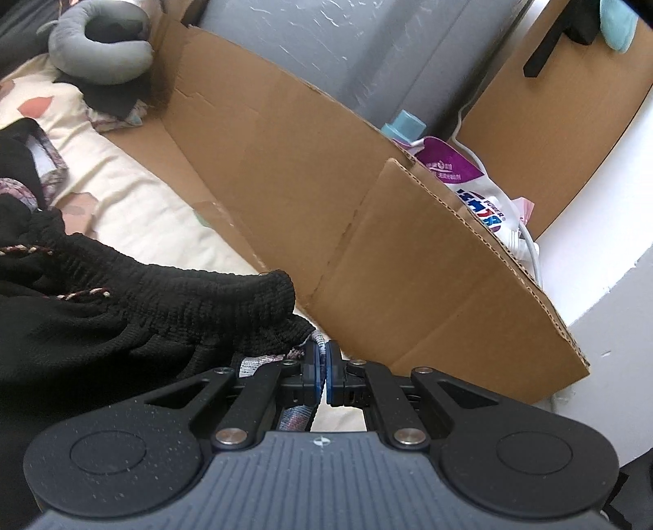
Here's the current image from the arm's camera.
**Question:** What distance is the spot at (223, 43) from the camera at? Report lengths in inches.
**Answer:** 13.6 in

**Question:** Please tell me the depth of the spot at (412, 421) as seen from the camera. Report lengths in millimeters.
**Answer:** 62 mm

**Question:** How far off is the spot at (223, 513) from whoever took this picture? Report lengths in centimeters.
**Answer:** 3.5 cm

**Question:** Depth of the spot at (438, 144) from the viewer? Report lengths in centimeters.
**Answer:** 27.3 cm

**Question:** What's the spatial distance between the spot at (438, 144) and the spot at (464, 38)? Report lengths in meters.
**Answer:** 0.260 m

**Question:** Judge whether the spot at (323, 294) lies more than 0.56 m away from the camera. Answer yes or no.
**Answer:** no

